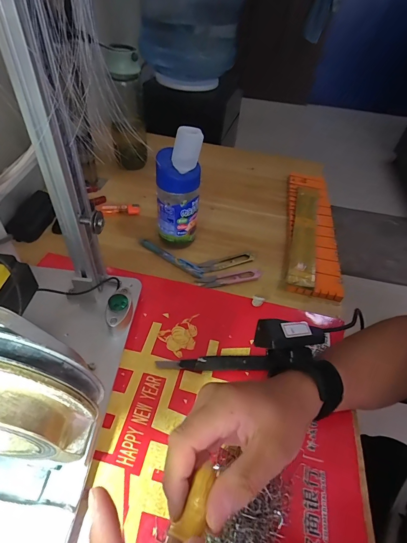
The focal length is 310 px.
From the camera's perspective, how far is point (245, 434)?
221 mm

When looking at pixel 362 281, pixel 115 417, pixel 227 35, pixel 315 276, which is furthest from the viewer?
pixel 362 281

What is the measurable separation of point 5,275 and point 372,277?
149.5cm

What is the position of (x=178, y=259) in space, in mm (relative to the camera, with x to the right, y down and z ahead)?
(-40, -18, 490)

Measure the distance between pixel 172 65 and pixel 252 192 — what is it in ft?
1.469

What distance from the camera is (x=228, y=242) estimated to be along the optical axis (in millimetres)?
536

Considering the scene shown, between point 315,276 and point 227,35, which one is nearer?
point 315,276

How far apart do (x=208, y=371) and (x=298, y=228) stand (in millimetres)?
313

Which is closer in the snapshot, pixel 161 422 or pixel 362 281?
pixel 161 422

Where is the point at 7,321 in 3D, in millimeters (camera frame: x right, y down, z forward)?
(-109, 28, 169)

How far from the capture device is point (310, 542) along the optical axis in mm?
273

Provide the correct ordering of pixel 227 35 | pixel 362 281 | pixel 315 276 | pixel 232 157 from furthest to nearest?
pixel 362 281 > pixel 227 35 > pixel 232 157 > pixel 315 276

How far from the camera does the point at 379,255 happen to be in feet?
4.914

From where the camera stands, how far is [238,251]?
1.708 ft

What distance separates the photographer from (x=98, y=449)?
1.006ft

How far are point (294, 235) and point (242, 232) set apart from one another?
3.62 inches

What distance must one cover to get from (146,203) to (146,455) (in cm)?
43.4

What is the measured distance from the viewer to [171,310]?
0.425m

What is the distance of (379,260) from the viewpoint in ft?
4.863

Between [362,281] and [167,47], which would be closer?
[167,47]

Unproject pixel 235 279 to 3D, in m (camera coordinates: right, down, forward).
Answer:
(0.049, 0.013, 0.473)

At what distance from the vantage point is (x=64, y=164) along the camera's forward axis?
1.858 feet

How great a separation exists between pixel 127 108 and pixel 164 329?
1.475ft
